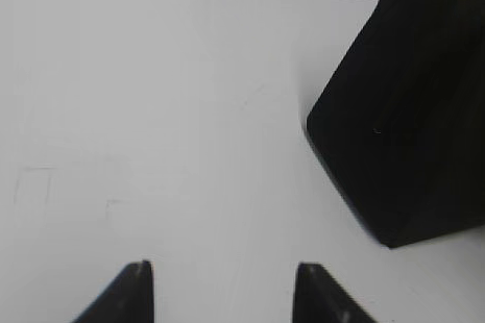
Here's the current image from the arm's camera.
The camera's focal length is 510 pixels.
Q: What lateral correction lines the TCP up with the spot seen at 423,117? Answer in millimetres.
A: Lining my fingers up with the spot seen at 423,117 takes a sideways move of 139 mm right.
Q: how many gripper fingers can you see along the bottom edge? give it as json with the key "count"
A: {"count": 2}
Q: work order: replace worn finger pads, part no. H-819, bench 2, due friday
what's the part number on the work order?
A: H-819
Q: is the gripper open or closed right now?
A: it's open
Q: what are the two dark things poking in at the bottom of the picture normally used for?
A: gripping and picking things up
